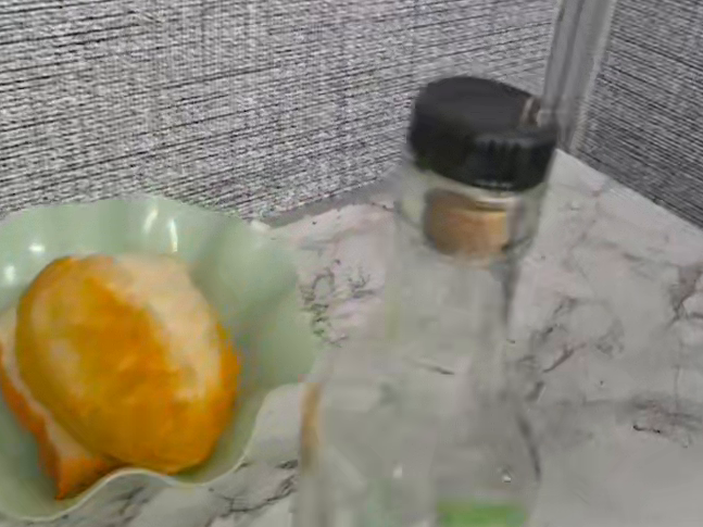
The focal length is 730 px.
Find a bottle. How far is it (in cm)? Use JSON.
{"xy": [416, 464], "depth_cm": 15.7}
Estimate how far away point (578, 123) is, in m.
0.74
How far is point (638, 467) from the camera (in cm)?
39.7
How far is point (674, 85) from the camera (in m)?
0.66
